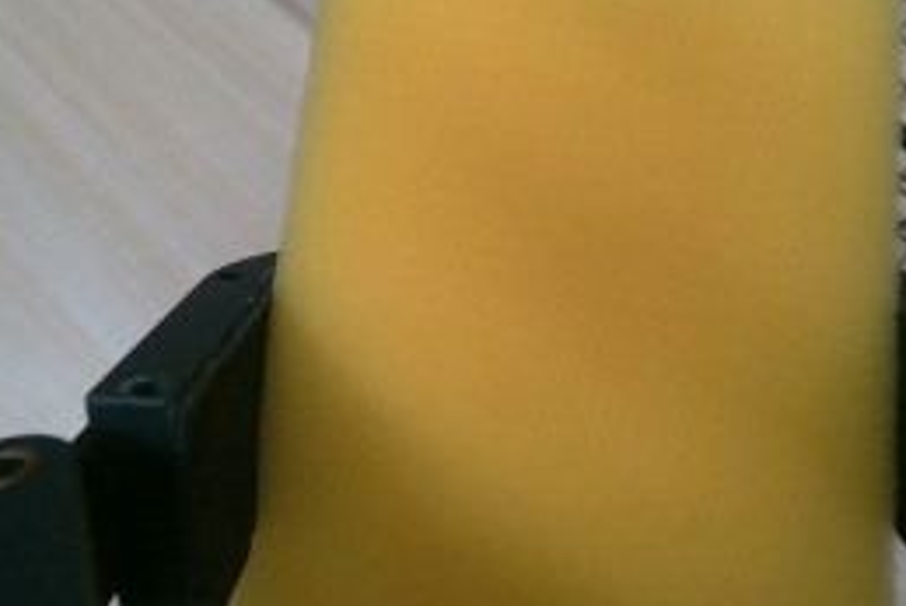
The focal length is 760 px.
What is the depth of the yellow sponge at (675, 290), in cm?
8.3
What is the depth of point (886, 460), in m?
0.080
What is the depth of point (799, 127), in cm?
8.2
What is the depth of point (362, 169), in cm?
8.4
